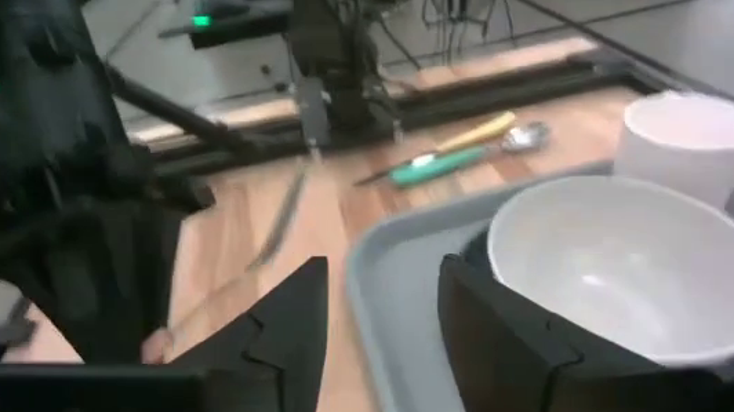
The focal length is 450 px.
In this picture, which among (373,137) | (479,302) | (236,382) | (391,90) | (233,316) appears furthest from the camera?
(391,90)

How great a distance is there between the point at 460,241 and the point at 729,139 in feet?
0.680

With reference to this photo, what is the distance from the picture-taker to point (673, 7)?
2992mm

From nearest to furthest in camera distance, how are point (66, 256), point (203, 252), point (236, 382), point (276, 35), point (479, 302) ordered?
1. point (236, 382)
2. point (479, 302)
3. point (66, 256)
4. point (203, 252)
5. point (276, 35)

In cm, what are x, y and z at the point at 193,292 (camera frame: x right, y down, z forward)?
(-16.1, 8.1, 40.9)

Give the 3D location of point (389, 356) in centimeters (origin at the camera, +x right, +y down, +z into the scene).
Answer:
(1.6, 10.7, 32.4)

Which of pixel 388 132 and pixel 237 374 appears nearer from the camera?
pixel 237 374

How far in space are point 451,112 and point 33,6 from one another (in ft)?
1.561

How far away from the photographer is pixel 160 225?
0.194 metres

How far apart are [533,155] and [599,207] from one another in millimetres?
183

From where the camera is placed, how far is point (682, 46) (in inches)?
101.08

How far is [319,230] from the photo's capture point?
453 mm

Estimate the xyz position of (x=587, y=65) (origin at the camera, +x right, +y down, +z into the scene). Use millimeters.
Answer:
(296, -190, 617)

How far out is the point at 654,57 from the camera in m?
2.519

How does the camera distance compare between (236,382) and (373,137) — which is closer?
(236,382)

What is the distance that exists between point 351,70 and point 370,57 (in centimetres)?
2.9

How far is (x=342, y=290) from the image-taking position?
38.8cm

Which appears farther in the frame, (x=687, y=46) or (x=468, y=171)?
(x=687, y=46)

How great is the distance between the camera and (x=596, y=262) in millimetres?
333

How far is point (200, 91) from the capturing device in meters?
2.592

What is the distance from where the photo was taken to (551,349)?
0.211 feet

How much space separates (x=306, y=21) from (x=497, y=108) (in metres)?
0.268

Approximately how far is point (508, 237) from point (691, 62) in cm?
274.0
